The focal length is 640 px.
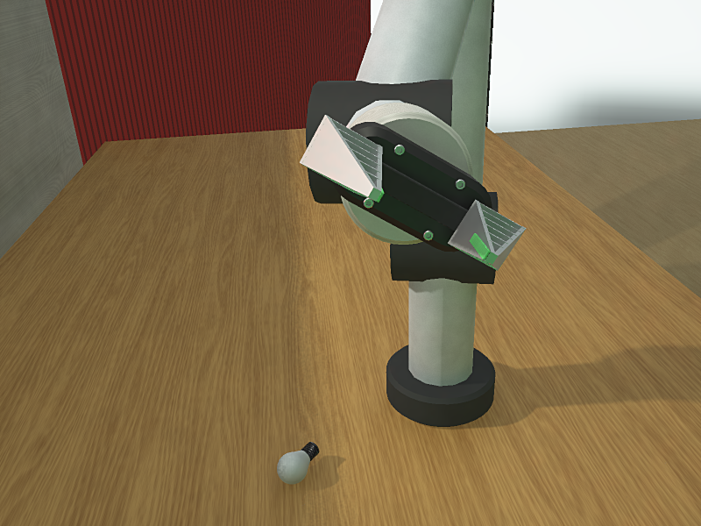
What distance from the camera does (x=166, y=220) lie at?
1149 millimetres

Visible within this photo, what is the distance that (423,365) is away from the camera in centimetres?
62.5

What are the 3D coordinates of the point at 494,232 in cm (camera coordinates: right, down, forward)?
(6.4, -1.3, 28.1)

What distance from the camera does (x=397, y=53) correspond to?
0.429 meters

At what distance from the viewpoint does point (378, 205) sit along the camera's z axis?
1.006ft

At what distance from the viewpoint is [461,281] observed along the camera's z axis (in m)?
0.578

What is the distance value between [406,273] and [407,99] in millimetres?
204

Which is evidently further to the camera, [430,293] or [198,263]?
[198,263]

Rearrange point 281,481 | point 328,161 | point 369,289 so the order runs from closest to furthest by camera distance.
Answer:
point 328,161
point 281,481
point 369,289

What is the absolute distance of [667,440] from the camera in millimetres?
596

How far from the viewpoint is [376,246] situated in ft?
3.320

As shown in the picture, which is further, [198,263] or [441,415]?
[198,263]

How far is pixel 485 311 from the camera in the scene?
819 millimetres

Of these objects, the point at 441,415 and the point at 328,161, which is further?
the point at 441,415

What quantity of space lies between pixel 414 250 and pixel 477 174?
8.4 centimetres

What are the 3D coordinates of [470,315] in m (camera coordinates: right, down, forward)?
(0.115, 0.050, 0.606)

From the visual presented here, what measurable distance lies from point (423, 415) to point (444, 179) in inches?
14.51

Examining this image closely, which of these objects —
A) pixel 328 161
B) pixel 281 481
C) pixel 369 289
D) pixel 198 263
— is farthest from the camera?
pixel 198 263

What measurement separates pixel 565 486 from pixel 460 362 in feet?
0.469

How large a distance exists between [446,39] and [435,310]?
0.823ft

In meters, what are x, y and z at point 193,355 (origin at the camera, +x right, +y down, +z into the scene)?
(-0.187, 0.110, 0.755)

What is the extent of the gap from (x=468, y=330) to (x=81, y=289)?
0.590 meters

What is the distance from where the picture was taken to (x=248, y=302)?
86.5cm
